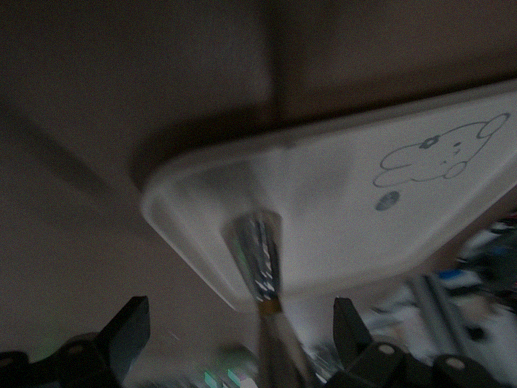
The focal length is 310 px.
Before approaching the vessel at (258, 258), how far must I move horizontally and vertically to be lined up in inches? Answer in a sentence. The alignment correction needed for the vessel at (258, 258) in the gripper frame is 0.3in to the right and 1.0in up.
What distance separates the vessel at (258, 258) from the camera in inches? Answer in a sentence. Seen from the camera, the vessel at (258, 258) lies at a depth of 7.1in.
